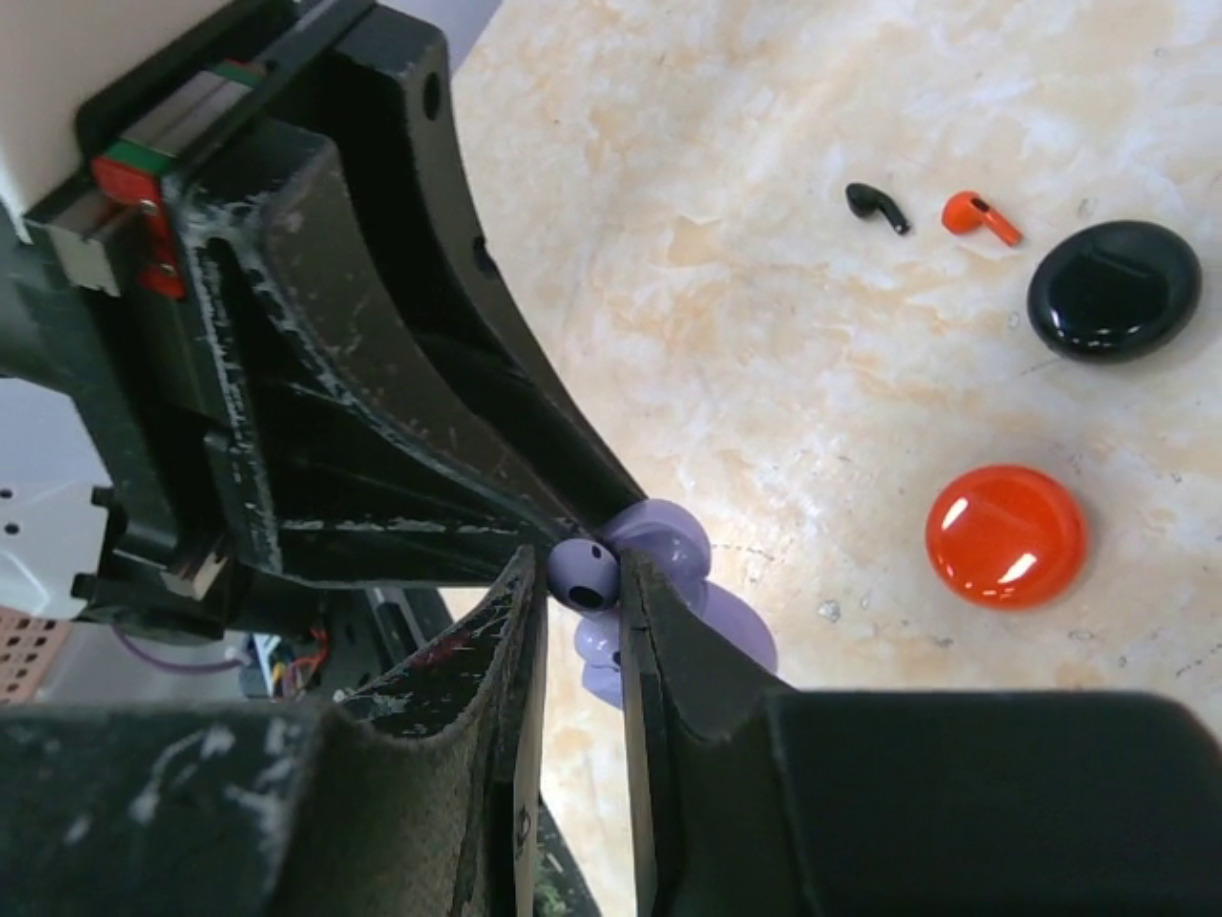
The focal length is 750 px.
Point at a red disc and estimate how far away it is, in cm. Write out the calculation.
Position in the image: (1003, 530)
Edge pixels: (1007, 467), (1007, 608)
Apparent span = 608 - 467 = 141 px
Real span: about 4.7 cm
Depth = focal length * real span / apparent span = 750 * 4.7 / 141 = 25.0 cm
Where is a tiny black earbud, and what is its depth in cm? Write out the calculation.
Position in the image: (867, 201)
Edge pixels: (846, 193), (907, 220)
Apparent span = sqrt((907 - 846)^2 + (220 - 193)^2) = 67 px
Real span: about 2.8 cm
Depth = focal length * real span / apparent span = 750 * 2.8 / 67 = 31.3 cm
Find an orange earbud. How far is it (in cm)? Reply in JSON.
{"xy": [965, 211], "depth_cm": 29.0}
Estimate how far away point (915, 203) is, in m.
0.315
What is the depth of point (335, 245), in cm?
10.5
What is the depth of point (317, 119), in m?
0.116
